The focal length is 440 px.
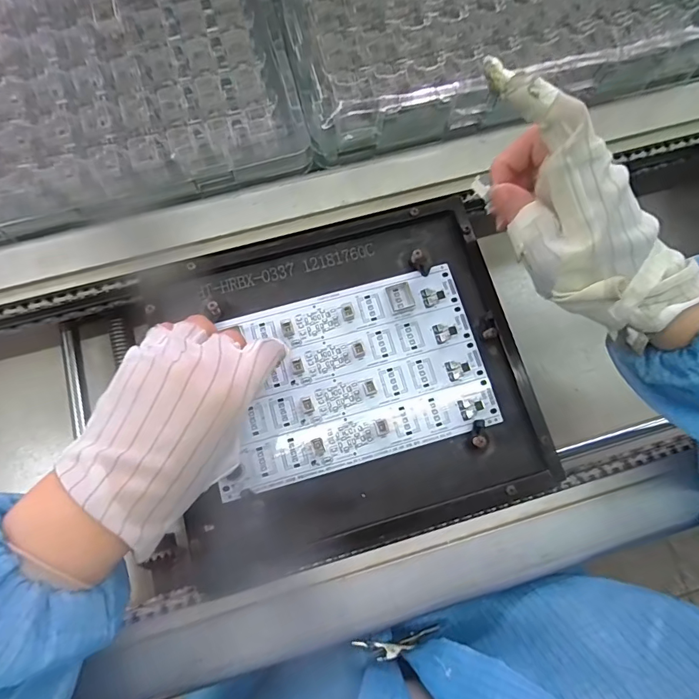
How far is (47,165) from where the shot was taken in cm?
32.3

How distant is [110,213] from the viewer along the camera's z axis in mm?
341

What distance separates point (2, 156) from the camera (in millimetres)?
320

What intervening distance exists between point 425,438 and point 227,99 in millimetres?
298

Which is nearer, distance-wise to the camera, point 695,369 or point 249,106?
point 695,369

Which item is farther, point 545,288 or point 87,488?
point 545,288

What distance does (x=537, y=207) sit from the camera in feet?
0.833

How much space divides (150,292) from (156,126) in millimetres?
126

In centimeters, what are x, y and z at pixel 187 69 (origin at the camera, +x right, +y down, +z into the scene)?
(-12.6, -21.8, 33.9)

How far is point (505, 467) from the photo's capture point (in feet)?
1.023

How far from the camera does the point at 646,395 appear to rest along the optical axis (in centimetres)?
28.5

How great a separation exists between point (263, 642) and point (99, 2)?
484 mm

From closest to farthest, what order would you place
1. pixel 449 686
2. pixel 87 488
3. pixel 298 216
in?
pixel 87 488
pixel 449 686
pixel 298 216

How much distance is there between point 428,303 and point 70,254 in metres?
0.277

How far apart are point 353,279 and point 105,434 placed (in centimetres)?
20.4

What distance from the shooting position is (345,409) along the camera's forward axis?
1.056 feet

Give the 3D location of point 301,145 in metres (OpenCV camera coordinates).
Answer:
(-0.037, -0.156, 0.334)

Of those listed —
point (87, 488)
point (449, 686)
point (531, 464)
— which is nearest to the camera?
point (87, 488)

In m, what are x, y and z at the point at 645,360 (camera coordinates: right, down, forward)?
(0.185, 0.007, 0.272)

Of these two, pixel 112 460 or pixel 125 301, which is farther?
pixel 125 301

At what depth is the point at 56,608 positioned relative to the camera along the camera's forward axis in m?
0.185

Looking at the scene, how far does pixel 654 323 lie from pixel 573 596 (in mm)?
175

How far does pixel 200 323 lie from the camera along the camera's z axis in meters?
0.268
